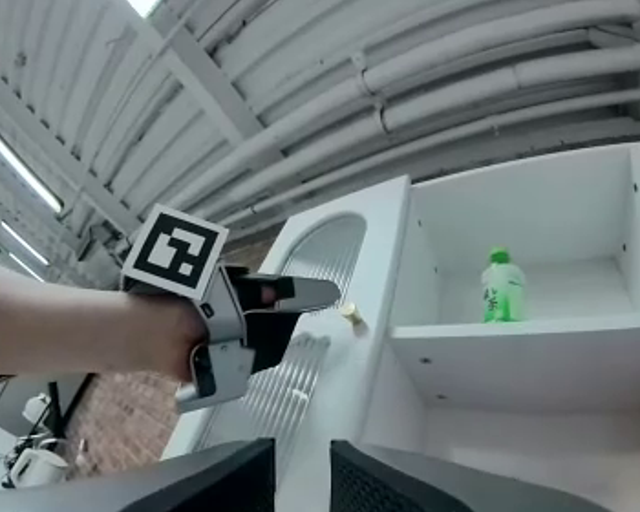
1. Please verify whether the lens is less than 100 millimetres from the surface at (167, 284).
No.
2. Please verify whether the lens is less than 880 millimetres from the surface at (467, 213).
Yes.
3. Please verify whether the lens is less than 34 millimetres from the surface at (266, 470).
No.
4. Please verify whether the lens is less than 600 millimetres from the knob at (350, 315).
Yes.
5. Please verify whether the lens is less than 2000 millimetres from the surface at (410, 96).
Yes.
6. Please verify whether the lens is less than 500 millimetres from the surface at (507, 297).
Yes.
